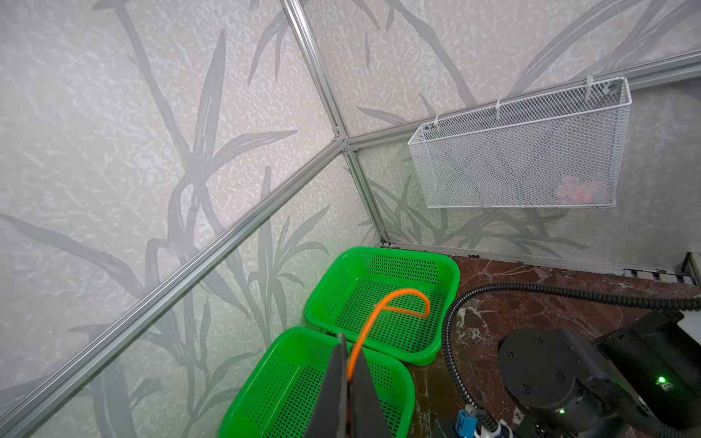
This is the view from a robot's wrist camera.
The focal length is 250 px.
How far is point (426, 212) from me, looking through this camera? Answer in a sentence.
The distance from the camera to point (426, 212) is 80.5 centimetres.
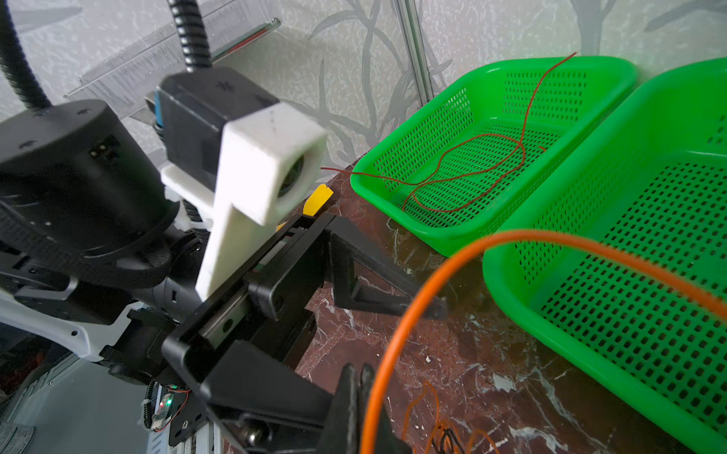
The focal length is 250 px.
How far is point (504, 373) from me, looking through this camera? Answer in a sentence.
The distance from the camera to point (504, 373) is 26.9 centimetres.
